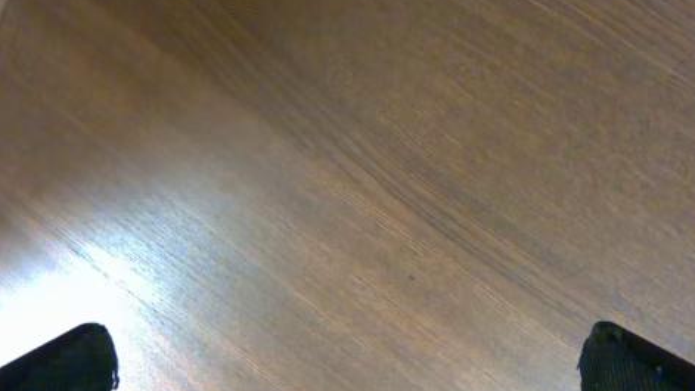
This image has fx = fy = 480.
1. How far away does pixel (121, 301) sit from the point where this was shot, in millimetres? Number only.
433
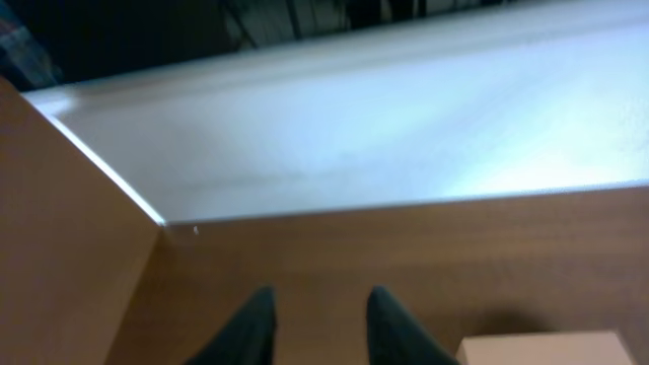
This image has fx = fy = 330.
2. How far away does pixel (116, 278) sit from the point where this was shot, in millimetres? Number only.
724
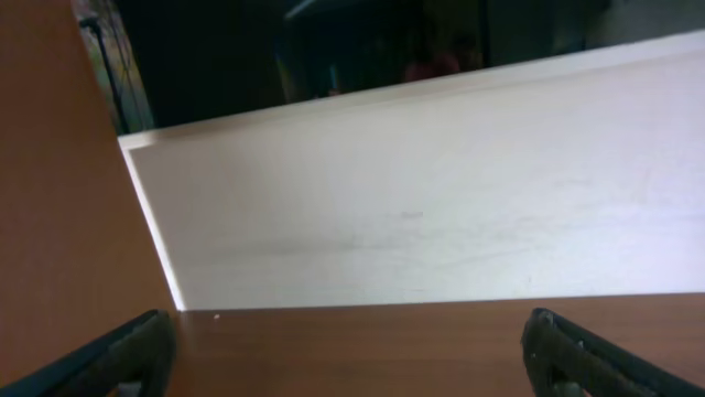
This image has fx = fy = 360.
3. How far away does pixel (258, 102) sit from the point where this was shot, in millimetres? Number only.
844
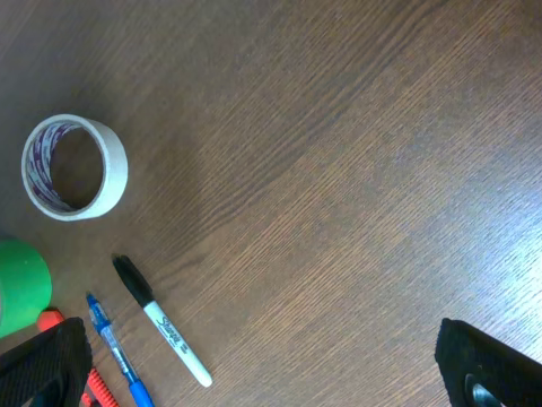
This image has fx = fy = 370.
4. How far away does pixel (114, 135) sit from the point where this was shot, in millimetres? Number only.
319
